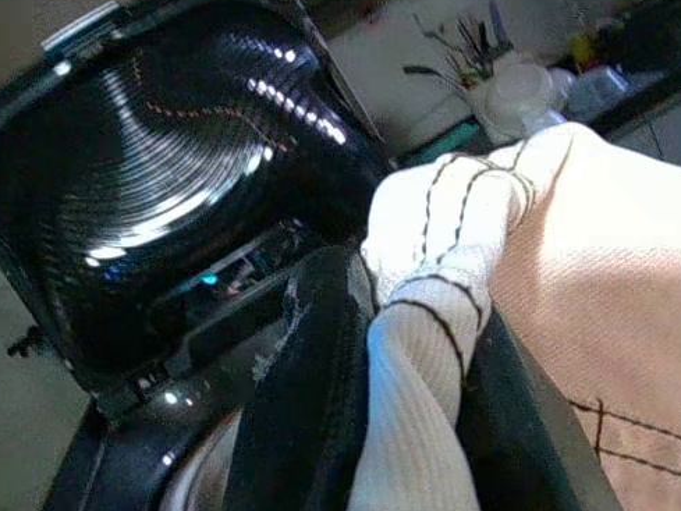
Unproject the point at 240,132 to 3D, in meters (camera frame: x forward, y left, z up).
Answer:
(0.695, 0.125, 0.152)

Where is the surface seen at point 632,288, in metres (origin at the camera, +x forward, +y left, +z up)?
(0.105, -0.055, -0.006)

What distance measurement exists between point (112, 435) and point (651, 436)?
781mm

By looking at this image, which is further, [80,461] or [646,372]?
[80,461]

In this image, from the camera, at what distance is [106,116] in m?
0.72

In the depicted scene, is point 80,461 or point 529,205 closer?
point 529,205

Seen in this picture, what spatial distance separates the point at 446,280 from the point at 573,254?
4.6cm

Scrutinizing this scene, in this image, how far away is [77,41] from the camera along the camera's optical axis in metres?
0.71

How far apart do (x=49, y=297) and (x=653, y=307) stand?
80.7 centimetres

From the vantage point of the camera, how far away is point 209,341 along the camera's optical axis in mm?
801

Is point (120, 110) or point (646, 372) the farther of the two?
point (120, 110)

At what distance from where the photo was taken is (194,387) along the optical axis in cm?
79.8

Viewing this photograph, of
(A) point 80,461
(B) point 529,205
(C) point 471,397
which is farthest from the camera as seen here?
(A) point 80,461

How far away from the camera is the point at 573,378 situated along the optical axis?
9.9cm

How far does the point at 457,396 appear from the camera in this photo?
0.06 metres

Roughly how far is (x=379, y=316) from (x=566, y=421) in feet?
0.08

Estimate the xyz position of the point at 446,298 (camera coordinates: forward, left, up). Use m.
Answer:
(0.066, -0.012, -0.005)

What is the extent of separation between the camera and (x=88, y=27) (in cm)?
70.5

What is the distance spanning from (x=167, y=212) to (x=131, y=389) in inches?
10.30

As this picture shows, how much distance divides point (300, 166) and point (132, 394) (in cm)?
40.0

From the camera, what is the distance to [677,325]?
0.345 ft

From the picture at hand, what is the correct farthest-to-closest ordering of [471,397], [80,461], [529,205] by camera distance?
[80,461] > [529,205] > [471,397]

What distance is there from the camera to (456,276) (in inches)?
2.75
